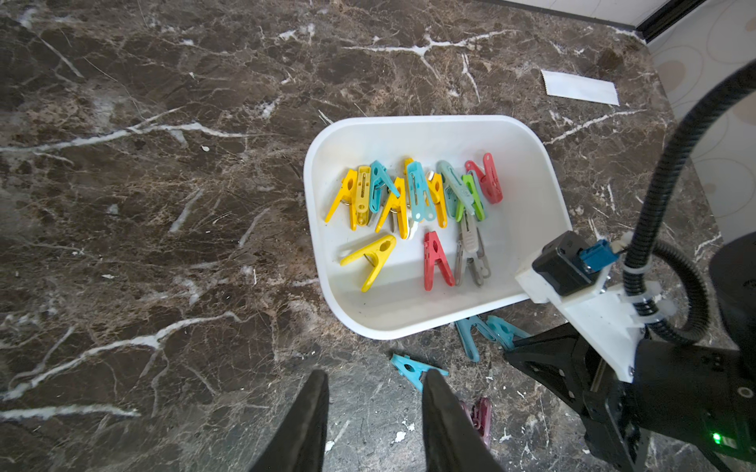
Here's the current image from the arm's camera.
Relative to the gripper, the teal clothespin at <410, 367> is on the right.
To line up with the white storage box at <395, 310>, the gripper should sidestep right.
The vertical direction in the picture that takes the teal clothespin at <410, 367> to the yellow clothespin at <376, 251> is up.
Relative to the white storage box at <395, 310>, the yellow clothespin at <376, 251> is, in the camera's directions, 1.7 cm left, 5.2 cm up and 0.1 cm back.
